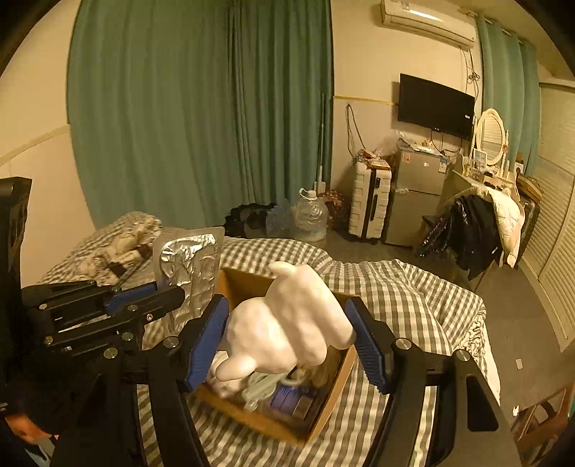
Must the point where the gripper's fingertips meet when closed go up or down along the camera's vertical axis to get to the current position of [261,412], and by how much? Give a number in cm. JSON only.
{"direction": "down", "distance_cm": 18.3}

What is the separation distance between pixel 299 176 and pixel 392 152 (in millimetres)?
929

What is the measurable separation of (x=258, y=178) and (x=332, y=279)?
1997 millimetres

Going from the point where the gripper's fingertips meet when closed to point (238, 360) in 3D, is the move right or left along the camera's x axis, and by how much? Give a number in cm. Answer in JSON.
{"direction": "left", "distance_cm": 2.5}

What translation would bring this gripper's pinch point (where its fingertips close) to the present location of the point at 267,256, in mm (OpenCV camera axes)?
(-43, -3, 354)

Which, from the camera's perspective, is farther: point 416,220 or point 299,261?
point 416,220

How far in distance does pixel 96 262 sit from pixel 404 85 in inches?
84.94

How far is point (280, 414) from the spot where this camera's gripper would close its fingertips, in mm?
195

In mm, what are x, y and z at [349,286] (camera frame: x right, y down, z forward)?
(107, 78, 366)

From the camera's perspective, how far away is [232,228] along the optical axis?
1954mm

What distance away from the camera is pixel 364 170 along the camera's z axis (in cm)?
145.6

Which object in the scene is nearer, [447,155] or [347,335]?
[347,335]

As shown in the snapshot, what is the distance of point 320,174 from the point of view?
204.1cm

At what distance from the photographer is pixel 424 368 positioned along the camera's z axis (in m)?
0.055

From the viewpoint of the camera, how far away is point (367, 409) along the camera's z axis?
22.3 cm

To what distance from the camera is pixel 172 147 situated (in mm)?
1202

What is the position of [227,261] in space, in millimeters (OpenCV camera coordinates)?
(-125, 43, 454)

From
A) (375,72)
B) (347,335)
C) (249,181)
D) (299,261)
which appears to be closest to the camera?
(347,335)

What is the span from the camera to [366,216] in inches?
64.70

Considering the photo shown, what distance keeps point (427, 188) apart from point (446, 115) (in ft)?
2.390

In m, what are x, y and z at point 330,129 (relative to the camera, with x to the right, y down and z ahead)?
(0.380, -0.990, 1.771)

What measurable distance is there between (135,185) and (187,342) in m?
1.270

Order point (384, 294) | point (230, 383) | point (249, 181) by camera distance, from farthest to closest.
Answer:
point (249, 181), point (384, 294), point (230, 383)

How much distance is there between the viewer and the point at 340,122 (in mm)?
1708

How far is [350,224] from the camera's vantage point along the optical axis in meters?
1.726

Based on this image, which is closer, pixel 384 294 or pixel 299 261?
pixel 384 294

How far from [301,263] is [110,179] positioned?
1044mm
